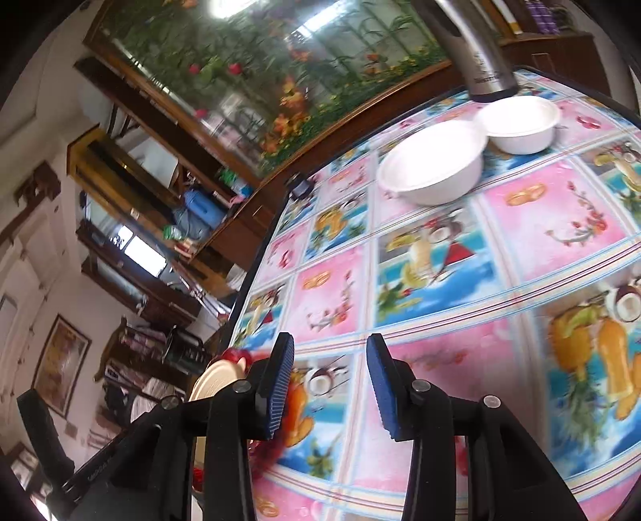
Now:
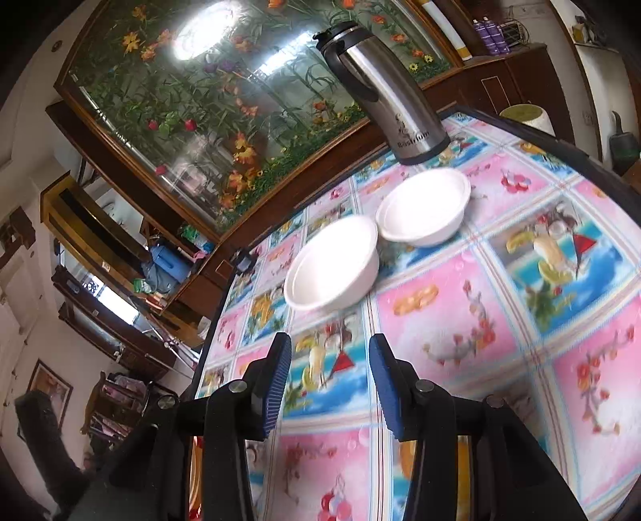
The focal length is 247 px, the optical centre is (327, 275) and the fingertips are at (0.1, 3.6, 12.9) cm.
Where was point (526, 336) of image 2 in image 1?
[630, 227]
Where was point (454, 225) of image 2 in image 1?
[546, 140]
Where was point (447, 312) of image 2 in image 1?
[560, 204]
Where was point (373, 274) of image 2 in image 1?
[478, 172]
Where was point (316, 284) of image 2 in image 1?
[417, 173]
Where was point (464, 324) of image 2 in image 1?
[578, 213]
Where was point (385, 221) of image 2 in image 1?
[487, 124]
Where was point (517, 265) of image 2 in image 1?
[607, 176]
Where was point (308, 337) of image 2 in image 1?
[404, 234]
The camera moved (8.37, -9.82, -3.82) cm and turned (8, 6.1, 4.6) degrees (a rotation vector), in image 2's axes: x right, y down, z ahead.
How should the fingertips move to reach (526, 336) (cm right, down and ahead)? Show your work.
In image 1: (630, 227)
Lens distortion: too large to triangulate
Estimated depth ≈ 14.7 cm
Right of the camera ≈ 16.1 cm
Down from the camera ≈ 4.9 cm
From the fingertips = (right, down, depth) − fingertips = (16.1, 4.9, 14.7) − (0.1, 3.6, 12.9) = (16.0, 1.3, 1.8) cm
Between the fingers? no
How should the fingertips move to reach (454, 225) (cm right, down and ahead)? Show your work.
In image 1: (546, 140)
Lens distortion: too large to triangulate
Estimated depth ≈ 24.7 cm
Right of the camera ≈ 14.2 cm
Down from the camera ≈ -5.6 cm
From the fingertips = (right, down, depth) − fingertips = (14.2, -5.6, 24.7) − (0.1, 3.6, 12.9) = (14.1, -9.2, 11.8) cm
Between the fingers? no
